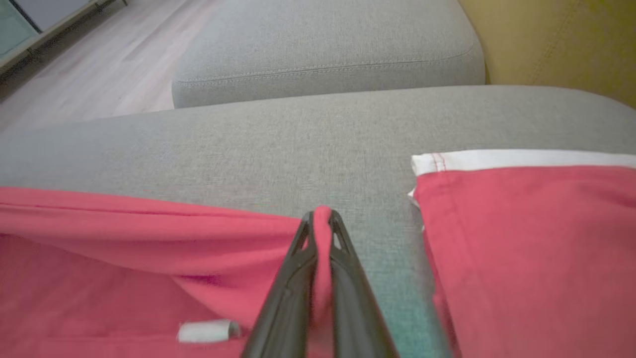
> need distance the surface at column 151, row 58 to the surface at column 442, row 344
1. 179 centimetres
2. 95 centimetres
1.
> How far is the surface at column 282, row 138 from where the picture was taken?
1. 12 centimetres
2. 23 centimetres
2.
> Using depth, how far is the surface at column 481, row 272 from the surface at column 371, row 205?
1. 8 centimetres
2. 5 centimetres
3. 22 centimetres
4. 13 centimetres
1.
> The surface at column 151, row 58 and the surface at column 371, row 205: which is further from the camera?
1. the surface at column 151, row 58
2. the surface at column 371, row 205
1.
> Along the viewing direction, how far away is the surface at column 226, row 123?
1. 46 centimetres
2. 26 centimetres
2.
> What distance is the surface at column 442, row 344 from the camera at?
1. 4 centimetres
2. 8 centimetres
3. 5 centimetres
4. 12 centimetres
4.
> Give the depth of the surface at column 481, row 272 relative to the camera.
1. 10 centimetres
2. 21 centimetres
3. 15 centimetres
1.
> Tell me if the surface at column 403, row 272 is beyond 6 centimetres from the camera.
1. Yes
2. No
1.
